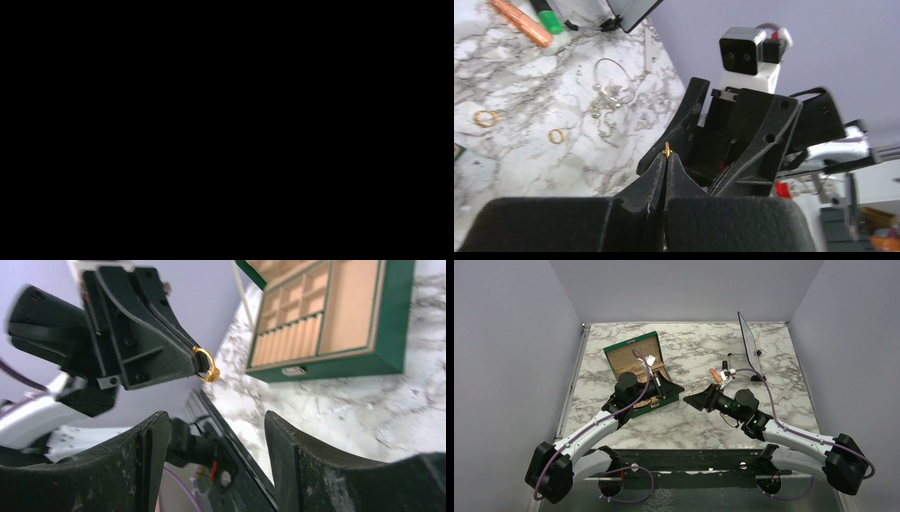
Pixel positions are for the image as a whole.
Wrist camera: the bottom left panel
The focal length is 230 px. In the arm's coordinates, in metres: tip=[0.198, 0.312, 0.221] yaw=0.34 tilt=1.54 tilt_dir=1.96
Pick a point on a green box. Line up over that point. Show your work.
Green box: at (347, 366)
Going straight down, the gripper lands at: (378, 470)
Offset right in the image ≈ 0.028 m (as if seen from straight overhead; perspective puts the point's pixel left of the landing spot)
Offset up in the image ≈ 0.108 m
Image right, in the arm's axes = (cos(yaw), sin(yaw)) = (cos(0.34), sin(0.34)) = (0.943, 0.333)
Image up, in the arm's axes = (-sin(yaw), cos(yaw)) = (-0.333, 0.943)
Move = offset right * image right + offset up * image up = 0.028 * (0.943, 0.333) + 0.108 * (-0.333, 0.943) = (-0.010, 0.111) m
New position = tip + move = (0.198, 0.312) + (-0.010, 0.111) = (0.188, 0.423) m
Distance to move = sqrt((-0.010)^2 + 0.111^2) = 0.111 m
Lined up before the move (within 0.02 m)? 0.111 >= 0.02, so no
